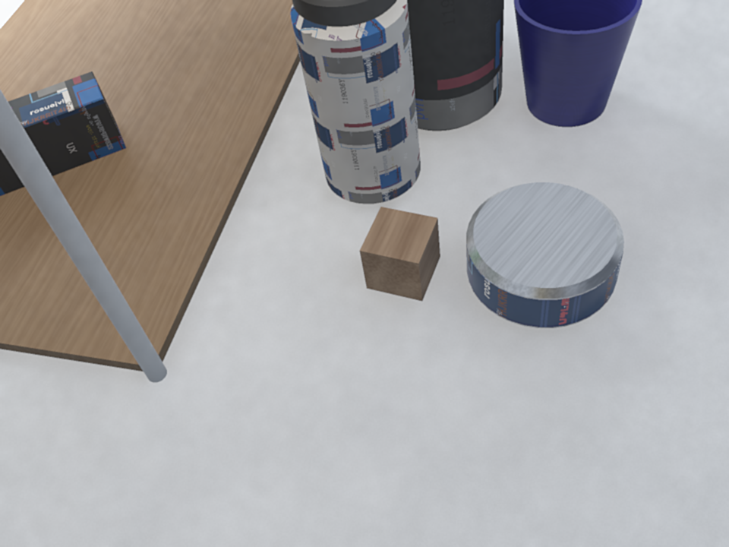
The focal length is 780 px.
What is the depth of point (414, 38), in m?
0.480
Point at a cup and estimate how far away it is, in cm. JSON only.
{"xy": [572, 59], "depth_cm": 47.7}
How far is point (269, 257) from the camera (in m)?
0.488
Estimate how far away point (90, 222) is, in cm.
51.5
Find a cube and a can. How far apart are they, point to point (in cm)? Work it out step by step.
Cube: at (401, 253), depth ≈ 43.2 cm
Can: at (544, 254), depth ≈ 41.9 cm
Gap across the image ≈ 7.6 cm
Depth gap = 43.2 - 41.9 = 1.3 cm
Straight-line distance = sqrt(gap across the image^2 + depth gap^2) = sqrt(7.6^2 + 1.3^2) = 7.7 cm
